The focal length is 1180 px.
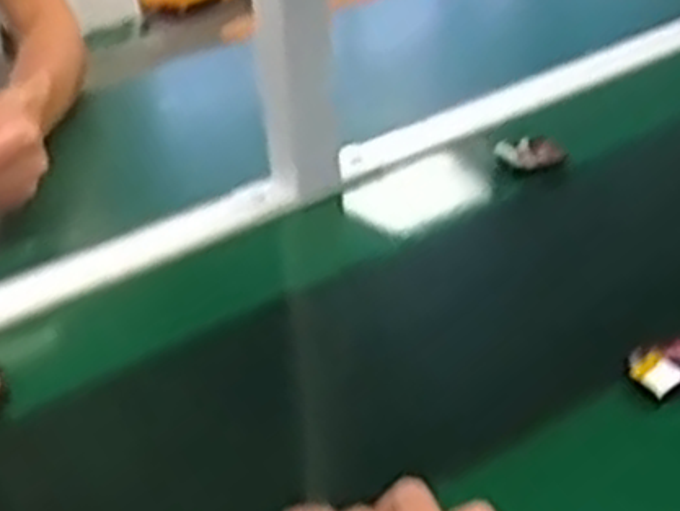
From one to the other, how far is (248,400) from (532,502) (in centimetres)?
61.0

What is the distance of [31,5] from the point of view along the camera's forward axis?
1030mm

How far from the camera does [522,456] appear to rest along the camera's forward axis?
0.705 m

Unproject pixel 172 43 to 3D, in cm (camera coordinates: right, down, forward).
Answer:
(-37.7, -47.5, 263.5)

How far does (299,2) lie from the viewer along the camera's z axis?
0.792 metres

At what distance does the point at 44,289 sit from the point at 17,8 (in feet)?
1.100

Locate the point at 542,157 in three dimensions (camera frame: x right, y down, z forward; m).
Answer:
(0.147, -0.071, 0.875)

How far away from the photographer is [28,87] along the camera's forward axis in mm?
891

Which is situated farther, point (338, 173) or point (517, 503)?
point (338, 173)

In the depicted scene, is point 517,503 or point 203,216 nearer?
point 517,503

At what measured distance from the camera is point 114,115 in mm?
1993

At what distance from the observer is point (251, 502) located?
1286 millimetres

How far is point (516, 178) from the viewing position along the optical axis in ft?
3.011

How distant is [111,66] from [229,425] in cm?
145.5

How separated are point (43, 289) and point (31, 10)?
33.3 centimetres

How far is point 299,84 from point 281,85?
0.013 m

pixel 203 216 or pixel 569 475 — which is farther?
pixel 203 216

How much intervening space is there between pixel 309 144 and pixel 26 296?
22.6 centimetres

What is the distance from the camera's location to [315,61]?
32.02 inches

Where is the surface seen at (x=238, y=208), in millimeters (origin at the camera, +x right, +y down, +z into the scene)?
(-72, -34, 839)

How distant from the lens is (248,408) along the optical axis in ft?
4.203
